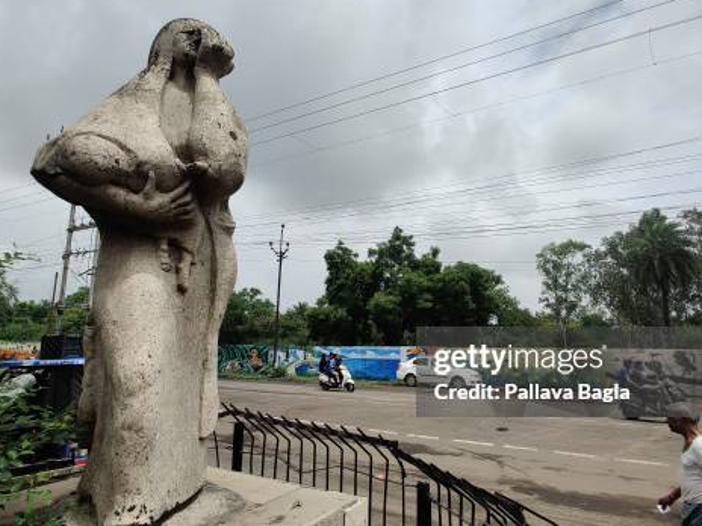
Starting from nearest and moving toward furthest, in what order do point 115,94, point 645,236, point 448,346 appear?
1. point 115,94
2. point 448,346
3. point 645,236

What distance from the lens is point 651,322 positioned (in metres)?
37.4

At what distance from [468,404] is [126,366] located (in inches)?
642

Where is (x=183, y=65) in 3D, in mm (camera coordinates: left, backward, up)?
(933, -2970, 1100)

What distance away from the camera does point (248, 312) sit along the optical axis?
136 ft

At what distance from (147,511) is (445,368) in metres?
22.1

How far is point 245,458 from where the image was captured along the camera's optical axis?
8262mm

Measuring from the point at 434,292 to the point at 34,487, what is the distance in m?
30.6

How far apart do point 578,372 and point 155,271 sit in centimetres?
1819

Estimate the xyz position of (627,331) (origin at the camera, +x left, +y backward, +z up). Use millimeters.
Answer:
(-12918, -25877, -3222)

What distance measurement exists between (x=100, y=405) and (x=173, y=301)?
57cm

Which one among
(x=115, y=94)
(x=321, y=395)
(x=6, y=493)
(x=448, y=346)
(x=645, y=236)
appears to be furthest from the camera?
(x=645, y=236)

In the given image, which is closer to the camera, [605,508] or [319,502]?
[319,502]

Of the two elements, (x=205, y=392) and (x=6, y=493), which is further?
(x=205, y=392)

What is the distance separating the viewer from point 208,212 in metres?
2.84

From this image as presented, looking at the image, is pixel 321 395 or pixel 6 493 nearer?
pixel 6 493

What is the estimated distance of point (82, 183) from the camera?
7.76 feet

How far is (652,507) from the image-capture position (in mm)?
6470

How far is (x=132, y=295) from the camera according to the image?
95.6 inches

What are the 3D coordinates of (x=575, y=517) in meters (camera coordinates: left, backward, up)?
(-2.45, -6.04, -2.78)

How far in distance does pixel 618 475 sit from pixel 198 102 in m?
8.04

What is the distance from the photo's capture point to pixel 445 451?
9.64 meters

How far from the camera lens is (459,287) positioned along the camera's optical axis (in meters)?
32.0
